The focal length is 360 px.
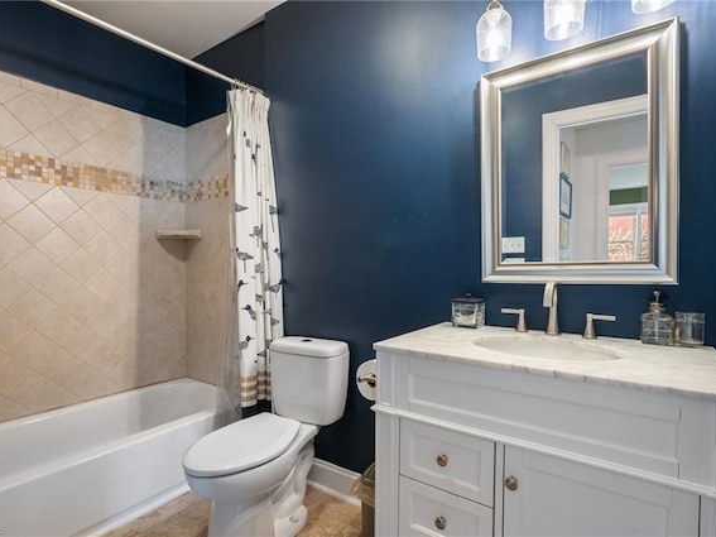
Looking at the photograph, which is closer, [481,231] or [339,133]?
[481,231]

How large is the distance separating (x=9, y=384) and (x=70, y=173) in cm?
118

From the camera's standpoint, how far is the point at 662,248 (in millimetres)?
1140

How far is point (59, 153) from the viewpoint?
6.80 feet

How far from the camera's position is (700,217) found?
1103 mm

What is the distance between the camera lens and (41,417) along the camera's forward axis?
1.96 m

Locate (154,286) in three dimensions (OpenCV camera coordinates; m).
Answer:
(-1.40, 0.12, 2.50)

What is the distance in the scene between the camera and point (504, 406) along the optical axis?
0.99m

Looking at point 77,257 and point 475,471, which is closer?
point 475,471

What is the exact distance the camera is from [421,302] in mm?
1613

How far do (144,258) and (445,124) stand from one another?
2.09 metres

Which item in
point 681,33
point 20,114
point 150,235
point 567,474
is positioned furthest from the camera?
point 150,235

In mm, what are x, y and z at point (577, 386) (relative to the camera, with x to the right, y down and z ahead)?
(538, 287, 885)

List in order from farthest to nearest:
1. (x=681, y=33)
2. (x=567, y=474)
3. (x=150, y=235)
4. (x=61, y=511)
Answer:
(x=150, y=235)
(x=61, y=511)
(x=681, y=33)
(x=567, y=474)

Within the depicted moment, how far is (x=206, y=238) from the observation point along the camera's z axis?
8.36ft

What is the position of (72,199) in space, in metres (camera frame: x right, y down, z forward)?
(-1.66, -0.40, 2.12)

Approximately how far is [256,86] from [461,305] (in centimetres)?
187

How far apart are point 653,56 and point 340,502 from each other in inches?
87.9

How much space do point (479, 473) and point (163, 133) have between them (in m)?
2.77

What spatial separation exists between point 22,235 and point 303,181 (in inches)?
59.7

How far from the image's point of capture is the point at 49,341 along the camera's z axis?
6.68 feet

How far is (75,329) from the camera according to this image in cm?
213

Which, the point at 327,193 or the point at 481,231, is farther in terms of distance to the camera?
the point at 327,193
